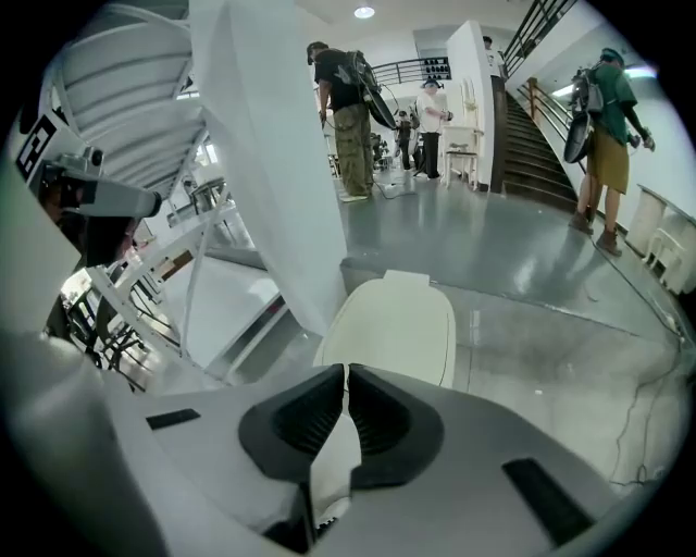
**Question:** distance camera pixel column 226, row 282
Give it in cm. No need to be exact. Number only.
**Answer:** 95

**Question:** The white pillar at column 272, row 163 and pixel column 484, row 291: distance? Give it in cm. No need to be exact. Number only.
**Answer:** 68

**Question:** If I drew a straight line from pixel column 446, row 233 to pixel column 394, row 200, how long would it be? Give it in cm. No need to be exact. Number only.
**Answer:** 75

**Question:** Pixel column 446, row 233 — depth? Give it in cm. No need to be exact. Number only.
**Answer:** 74

